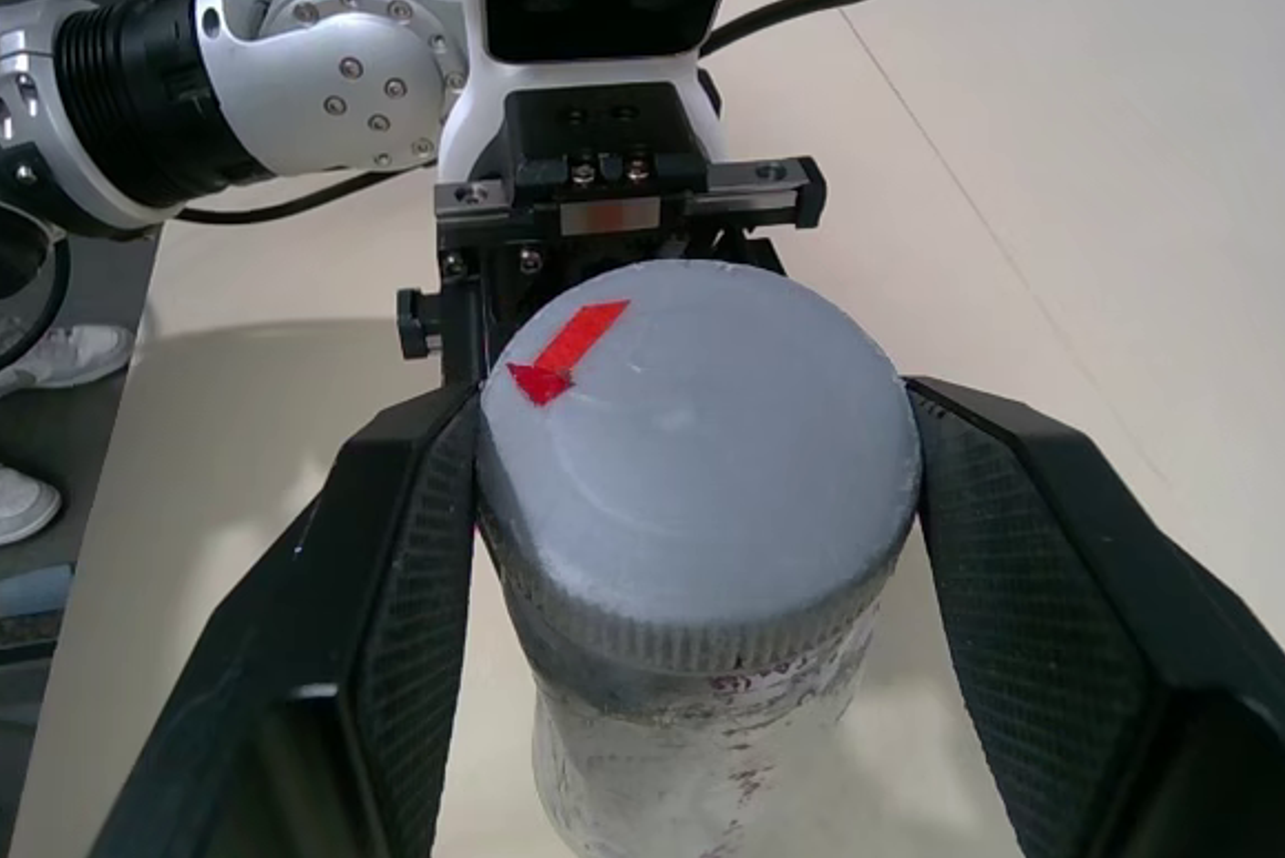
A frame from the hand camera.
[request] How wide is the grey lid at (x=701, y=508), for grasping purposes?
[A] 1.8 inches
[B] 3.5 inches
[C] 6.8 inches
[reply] [A]
